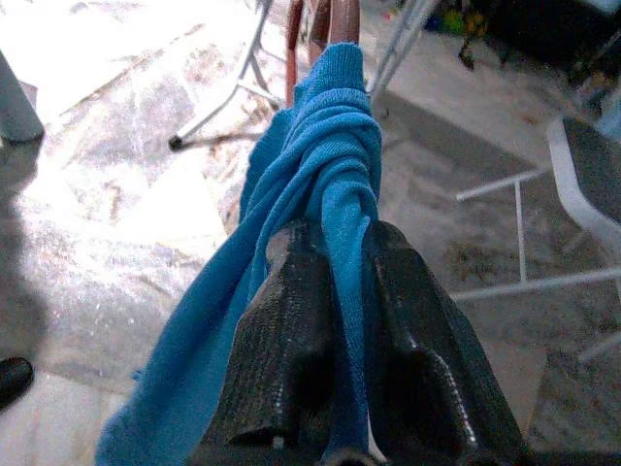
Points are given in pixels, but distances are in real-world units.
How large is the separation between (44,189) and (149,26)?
71.0 centimetres

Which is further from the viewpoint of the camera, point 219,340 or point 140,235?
point 140,235

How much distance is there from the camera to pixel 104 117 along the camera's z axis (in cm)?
100.1

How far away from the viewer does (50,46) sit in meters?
1.085

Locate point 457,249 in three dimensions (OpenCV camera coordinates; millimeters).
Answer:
(424, 60, 1140)

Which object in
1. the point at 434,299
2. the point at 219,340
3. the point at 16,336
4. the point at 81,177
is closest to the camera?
the point at 434,299

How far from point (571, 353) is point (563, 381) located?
9.9 cm

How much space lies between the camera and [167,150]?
3.304 ft

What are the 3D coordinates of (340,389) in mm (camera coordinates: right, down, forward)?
(5, 29, 70)

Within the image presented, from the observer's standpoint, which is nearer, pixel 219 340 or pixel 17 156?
pixel 219 340

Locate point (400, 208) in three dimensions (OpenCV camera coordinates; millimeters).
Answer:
(263, -58, 1159)

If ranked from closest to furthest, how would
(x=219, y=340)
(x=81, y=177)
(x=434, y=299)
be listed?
(x=434, y=299) → (x=219, y=340) → (x=81, y=177)

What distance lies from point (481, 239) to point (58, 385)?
1110mm

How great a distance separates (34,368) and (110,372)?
11.8 centimetres

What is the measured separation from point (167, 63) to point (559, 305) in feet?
4.473

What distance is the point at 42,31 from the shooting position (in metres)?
1.108

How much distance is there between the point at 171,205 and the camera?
3.016 ft

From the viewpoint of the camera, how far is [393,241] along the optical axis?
0.081 metres

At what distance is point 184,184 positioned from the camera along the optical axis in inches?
37.91

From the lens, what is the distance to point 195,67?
1227mm

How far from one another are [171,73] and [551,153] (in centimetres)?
104.5

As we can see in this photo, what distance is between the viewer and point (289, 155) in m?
0.097

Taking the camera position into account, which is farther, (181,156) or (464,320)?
(181,156)
